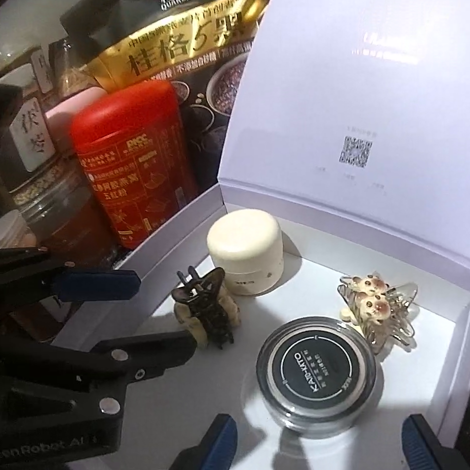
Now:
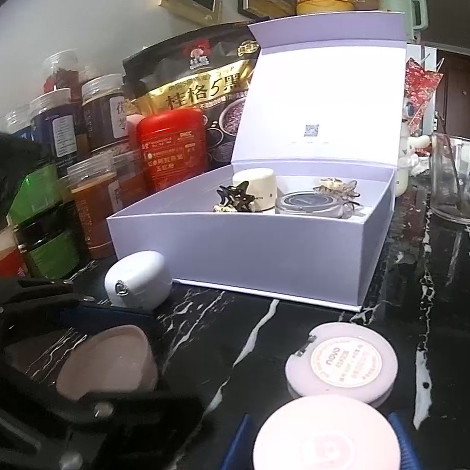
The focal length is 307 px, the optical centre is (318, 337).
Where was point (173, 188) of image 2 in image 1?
hidden
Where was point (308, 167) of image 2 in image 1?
[342, 230]
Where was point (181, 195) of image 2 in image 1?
hidden
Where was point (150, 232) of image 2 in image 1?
hidden
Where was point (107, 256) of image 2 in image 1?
hidden
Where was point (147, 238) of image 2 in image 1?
hidden
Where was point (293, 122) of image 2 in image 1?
[324, 127]
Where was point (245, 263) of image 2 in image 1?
out of view
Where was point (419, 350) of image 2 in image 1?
out of view
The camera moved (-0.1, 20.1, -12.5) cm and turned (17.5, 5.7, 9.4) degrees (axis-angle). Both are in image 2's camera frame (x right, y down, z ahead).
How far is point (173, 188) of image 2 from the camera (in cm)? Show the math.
Same point in image 1: hidden, so can't triangulate
Depth by eye ≈ 27.7 cm
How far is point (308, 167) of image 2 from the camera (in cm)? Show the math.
Same point in image 1: (342, 230)
Lens distortion: too large to triangulate
Depth by eye ≈ 34.4 cm
